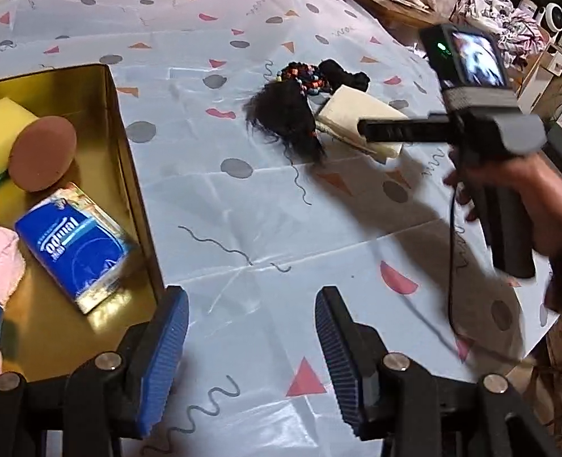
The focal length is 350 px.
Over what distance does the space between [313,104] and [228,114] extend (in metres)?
0.126

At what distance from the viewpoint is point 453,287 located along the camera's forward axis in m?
0.285

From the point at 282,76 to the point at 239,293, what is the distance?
28.1 centimetres

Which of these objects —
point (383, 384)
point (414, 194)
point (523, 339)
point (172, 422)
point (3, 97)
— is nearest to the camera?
point (383, 384)

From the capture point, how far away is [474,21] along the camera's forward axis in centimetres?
130.3

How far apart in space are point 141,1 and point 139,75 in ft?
1.206

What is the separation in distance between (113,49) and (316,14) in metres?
0.412

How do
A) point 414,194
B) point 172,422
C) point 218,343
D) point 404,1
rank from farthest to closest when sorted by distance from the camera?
point 404,1 > point 414,194 > point 218,343 > point 172,422

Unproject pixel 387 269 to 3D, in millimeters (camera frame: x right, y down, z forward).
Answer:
(87, 35, 276)

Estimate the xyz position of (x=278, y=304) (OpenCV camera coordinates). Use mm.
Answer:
(-1, 51, 228)

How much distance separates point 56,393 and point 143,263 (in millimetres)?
149

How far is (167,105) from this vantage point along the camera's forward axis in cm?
32.7

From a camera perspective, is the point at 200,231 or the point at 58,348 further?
the point at 200,231

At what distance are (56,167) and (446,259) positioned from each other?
0.340 meters

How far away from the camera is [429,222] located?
1.082 feet

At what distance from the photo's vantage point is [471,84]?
8.41 inches

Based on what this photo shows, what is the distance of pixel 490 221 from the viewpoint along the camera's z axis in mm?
249

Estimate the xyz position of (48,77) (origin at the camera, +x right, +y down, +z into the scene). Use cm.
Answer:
(-20.9, -13.4, 24.2)

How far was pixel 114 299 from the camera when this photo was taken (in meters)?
0.197

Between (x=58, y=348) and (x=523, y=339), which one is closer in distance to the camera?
(x=58, y=348)

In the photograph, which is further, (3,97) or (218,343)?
(3,97)

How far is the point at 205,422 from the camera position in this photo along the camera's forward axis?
0.167 meters

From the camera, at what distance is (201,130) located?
31.6cm
